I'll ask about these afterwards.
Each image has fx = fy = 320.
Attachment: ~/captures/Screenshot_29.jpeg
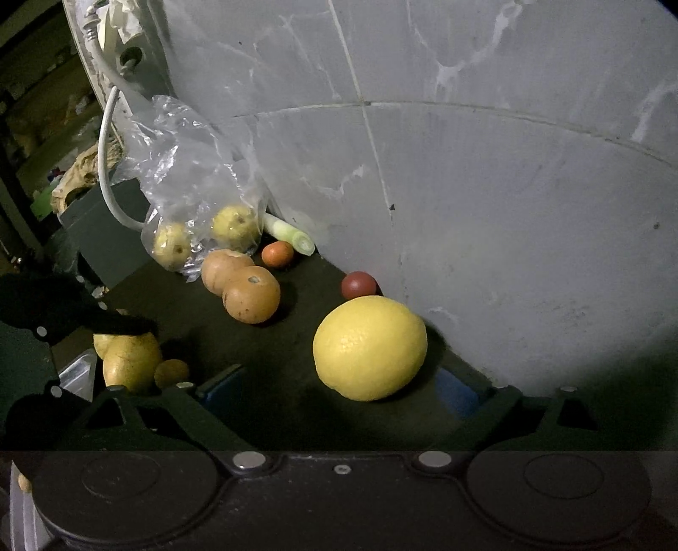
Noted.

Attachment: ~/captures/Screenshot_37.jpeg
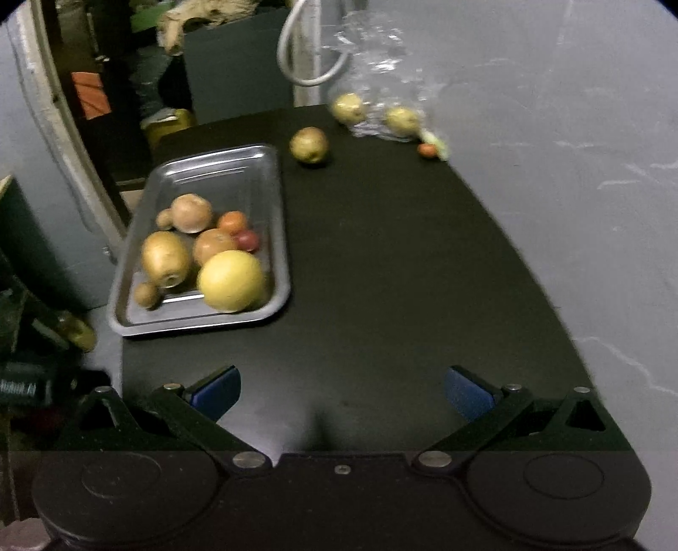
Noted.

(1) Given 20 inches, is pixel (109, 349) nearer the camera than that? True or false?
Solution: False
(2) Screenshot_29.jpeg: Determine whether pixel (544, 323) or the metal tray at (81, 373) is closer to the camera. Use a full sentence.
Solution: Pixel (544, 323) and the metal tray at (81, 373) differ in depth, and the closer of them is pixel (544, 323).
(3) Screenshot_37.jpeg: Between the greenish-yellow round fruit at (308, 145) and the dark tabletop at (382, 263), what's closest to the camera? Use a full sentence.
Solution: Out of the greenish-yellow round fruit at (308, 145) and the dark tabletop at (382, 263), closest to the camera is the dark tabletop.
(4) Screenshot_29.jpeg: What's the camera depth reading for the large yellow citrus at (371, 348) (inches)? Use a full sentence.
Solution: The camera sees the large yellow citrus at (371, 348) at a depth of 6.0 inches.
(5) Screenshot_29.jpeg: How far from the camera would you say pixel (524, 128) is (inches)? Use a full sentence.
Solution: The camera sees pixel (524, 128) at a depth of 2.9 inches.
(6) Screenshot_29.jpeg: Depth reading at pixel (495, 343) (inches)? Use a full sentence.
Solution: Pixel (495, 343) appears at a camera distance of 6.0 inches.
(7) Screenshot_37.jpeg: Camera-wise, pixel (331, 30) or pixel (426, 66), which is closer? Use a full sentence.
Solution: Of pixel (331, 30) and pixel (426, 66), the lower depth value goes to pixel (426, 66).
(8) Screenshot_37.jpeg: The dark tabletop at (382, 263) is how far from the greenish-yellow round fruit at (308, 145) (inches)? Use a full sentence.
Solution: The distance from the greenish-yellow round fruit at (308, 145) to the dark tabletop at (382, 263) is 8.0 inches.
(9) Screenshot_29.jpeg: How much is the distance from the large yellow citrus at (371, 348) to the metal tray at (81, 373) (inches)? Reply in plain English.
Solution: Straight-line distance, the large yellow citrus at (371, 348) to the metal tray at (81, 373): 14.1 inches.
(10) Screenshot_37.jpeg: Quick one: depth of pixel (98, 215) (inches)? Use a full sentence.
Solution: Pixel (98, 215) sits 32.0 inches from the camera.
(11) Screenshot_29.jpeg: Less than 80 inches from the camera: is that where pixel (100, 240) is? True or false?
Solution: True
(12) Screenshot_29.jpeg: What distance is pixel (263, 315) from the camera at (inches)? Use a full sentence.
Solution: The range from the camera to pixel (263, 315) is 9.5 inches.
